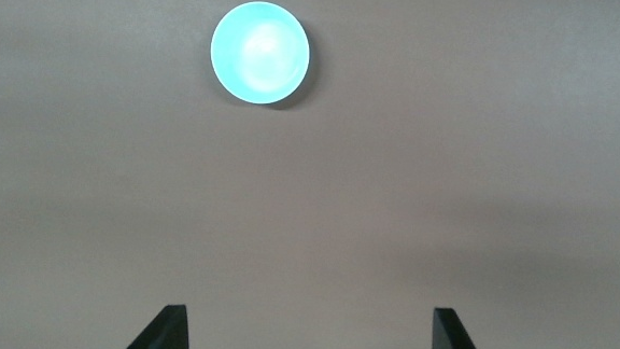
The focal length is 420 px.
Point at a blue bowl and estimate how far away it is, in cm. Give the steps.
Pixel: (259, 54)
Edge pixels: (260, 1), (260, 103)
Apparent size = 103 - 1 = 102 px
Real size ~ 12.3 cm
Depth = focal length * real size / apparent size = 420 * 12.3 / 102 = 50.6 cm
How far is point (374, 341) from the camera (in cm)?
60.6
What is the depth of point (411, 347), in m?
0.606
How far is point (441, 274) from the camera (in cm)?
58.6
